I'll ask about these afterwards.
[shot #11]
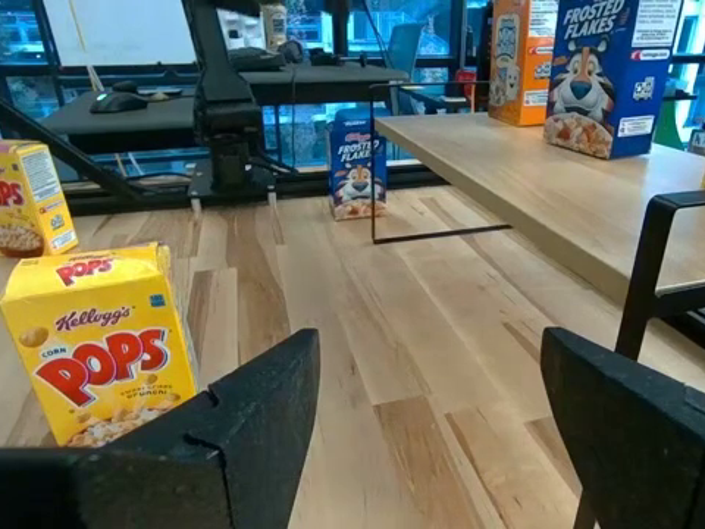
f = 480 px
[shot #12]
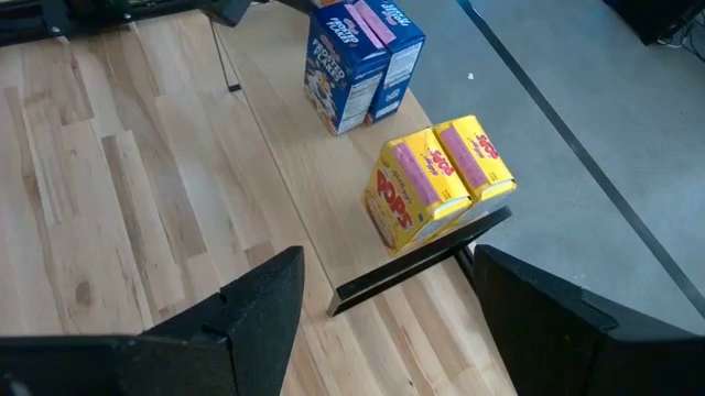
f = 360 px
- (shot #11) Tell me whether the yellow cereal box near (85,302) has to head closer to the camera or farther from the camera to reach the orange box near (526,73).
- farther
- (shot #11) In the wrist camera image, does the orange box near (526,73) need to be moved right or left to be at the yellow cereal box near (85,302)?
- left
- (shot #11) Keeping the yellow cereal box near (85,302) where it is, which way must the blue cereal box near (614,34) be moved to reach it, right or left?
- left
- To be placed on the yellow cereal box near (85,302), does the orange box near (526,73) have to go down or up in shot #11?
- down
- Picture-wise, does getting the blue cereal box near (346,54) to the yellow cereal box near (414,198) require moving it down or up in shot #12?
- down
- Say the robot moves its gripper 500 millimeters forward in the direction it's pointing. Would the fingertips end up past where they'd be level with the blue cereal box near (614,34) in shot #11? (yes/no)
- yes
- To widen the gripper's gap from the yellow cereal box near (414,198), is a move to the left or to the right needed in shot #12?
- left
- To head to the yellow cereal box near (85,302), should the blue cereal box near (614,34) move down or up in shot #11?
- down
